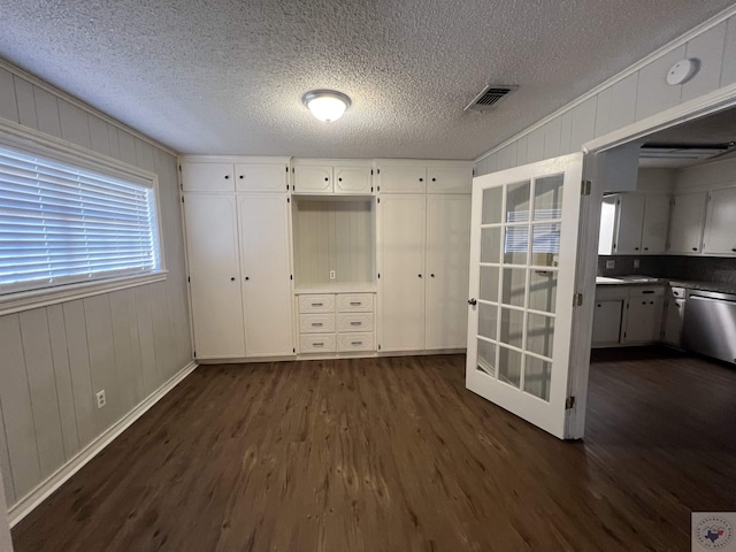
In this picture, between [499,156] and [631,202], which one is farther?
[631,202]

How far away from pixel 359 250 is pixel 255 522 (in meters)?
3.02

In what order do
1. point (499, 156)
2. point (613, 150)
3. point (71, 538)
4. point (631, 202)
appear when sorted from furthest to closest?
point (631, 202)
point (499, 156)
point (613, 150)
point (71, 538)

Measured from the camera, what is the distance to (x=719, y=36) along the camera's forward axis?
4.08 ft

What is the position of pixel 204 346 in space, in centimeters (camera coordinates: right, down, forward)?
(-193, 83, 336)

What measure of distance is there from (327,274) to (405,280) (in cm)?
114

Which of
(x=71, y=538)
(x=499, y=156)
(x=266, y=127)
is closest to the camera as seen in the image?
(x=71, y=538)

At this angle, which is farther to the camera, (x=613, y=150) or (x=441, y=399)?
(x=441, y=399)

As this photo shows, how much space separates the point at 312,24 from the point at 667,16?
1571 mm

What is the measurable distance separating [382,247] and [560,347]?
203cm

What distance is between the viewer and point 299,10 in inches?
47.8

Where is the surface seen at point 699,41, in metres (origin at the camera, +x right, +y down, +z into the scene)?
(1.52, -1.07, 1.30)

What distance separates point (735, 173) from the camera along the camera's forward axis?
10.8 ft

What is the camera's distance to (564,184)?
6.51 feet

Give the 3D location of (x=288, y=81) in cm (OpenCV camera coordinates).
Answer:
(-48, -118, 172)

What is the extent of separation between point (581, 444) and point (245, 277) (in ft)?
11.2

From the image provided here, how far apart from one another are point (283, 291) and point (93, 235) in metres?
1.71

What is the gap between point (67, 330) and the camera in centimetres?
180

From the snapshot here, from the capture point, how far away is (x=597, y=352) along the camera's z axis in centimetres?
372

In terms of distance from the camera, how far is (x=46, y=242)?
1708 mm

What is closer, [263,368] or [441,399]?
[441,399]

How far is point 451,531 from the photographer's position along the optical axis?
1417 millimetres

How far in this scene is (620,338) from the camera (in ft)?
12.4
